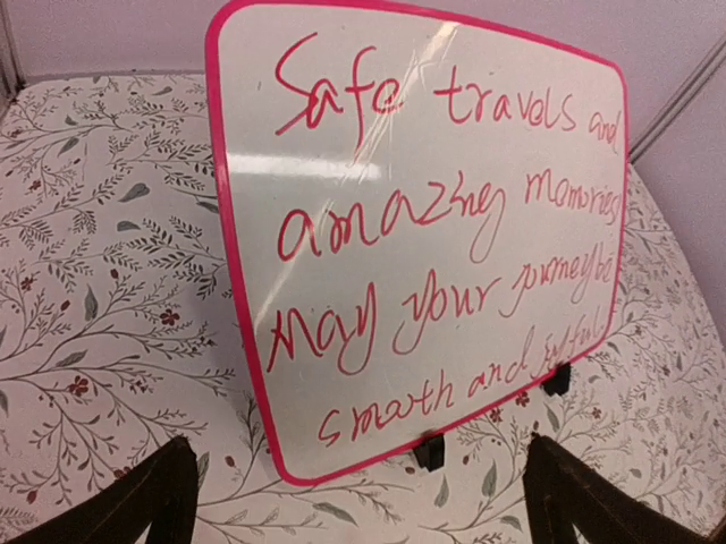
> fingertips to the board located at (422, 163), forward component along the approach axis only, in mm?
143
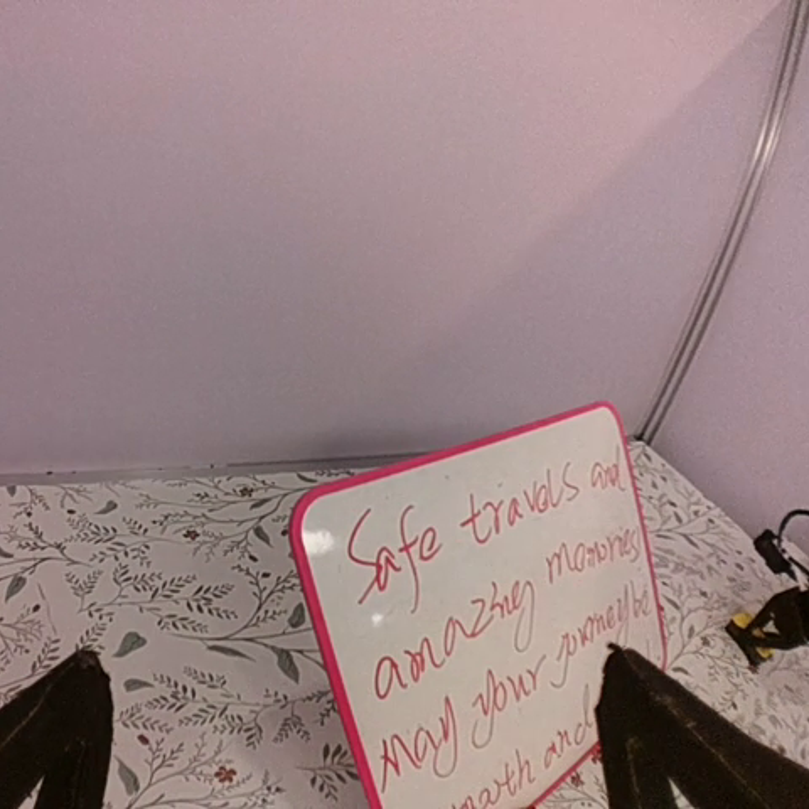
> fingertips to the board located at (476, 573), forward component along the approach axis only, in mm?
207
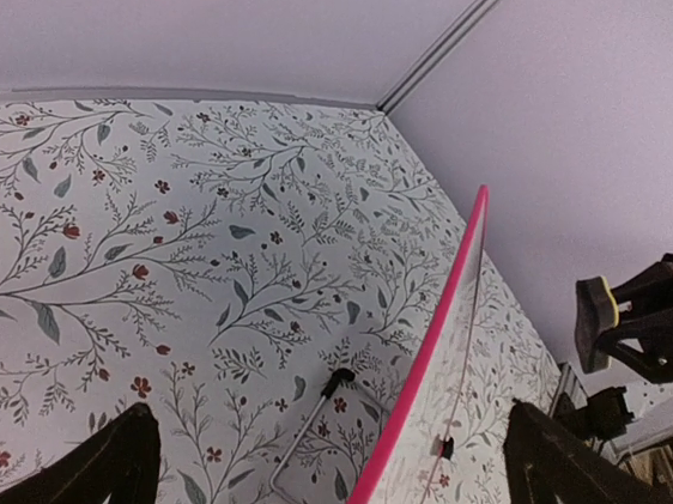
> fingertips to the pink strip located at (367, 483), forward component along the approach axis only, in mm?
7
